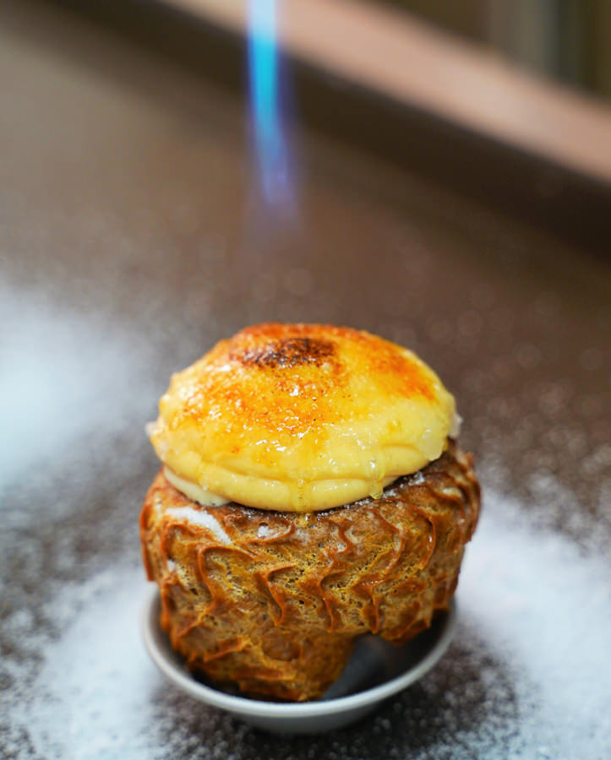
<question>How far is point (97, 517) from the dessert on plate seen at (302, 506)?</question>
<answer>~13.2 cm</answer>
<question>Work out which of point (97, 517) and the dessert on plate is closer to the camera.</question>
<answer>The dessert on plate</answer>
<question>Give me the direct distance from point (181, 626) to point (128, 559).</question>
<answer>~8.1 cm</answer>
<question>how far away is point (244, 546) from the camera in this shot</question>
<answer>~32.9 cm</answer>
<question>Need the closer of point (181, 626) and point (128, 559) to the camera.</question>
<answer>Point (181, 626)</answer>
